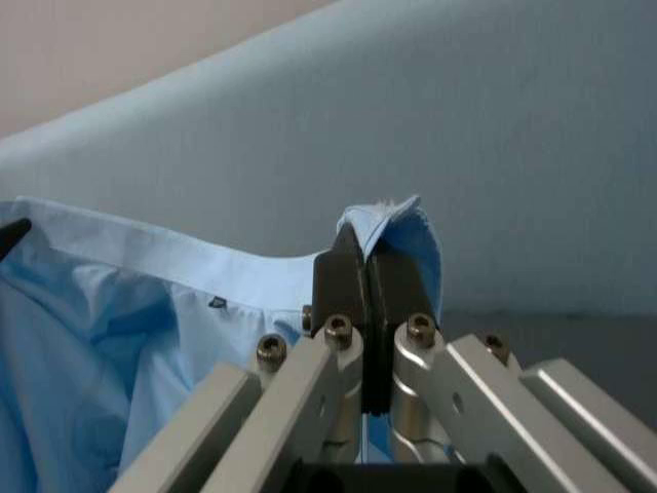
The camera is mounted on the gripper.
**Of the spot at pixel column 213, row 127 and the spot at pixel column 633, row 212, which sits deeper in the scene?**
spot at pixel column 213, row 127

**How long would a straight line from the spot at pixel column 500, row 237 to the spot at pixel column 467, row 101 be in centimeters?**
15.3

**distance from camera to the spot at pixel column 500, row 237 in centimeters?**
46.3

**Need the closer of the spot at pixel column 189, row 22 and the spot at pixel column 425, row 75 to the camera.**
spot at pixel column 425, row 75

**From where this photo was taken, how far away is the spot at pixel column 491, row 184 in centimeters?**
43.9

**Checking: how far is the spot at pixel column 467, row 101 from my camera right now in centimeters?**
41.0

